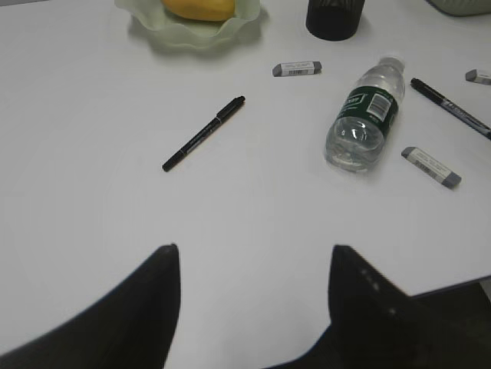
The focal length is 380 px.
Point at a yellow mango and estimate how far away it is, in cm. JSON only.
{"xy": [212, 11], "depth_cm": 55.0}
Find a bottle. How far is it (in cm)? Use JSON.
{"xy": [357, 136], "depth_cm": 39.1}
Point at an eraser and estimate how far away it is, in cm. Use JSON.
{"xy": [430, 165], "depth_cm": 41.8}
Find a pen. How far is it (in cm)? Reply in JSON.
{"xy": [224, 114], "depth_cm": 46.0}
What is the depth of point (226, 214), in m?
0.391
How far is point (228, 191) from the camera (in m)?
0.407
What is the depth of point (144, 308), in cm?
8.6
